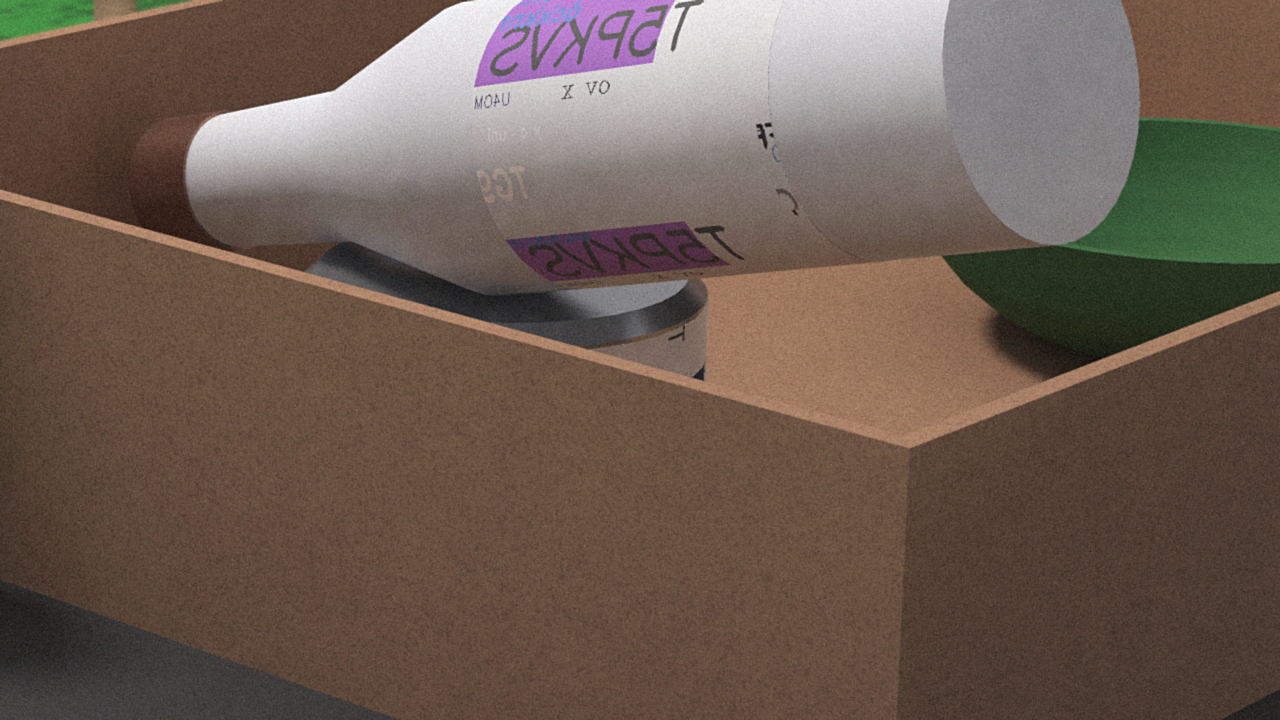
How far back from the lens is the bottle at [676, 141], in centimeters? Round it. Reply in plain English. Around 80 cm.
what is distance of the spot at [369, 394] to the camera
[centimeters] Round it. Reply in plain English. About 75 cm.
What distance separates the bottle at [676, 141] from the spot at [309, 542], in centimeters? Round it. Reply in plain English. I get 11 cm.
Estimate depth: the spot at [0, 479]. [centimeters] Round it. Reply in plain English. The depth is 81 cm.
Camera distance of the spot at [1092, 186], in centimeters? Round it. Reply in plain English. 79 cm.
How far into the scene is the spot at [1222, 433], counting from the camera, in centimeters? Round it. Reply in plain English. Estimated at 75 cm.
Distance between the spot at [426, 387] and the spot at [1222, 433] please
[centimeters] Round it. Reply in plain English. My estimate is 14 cm.
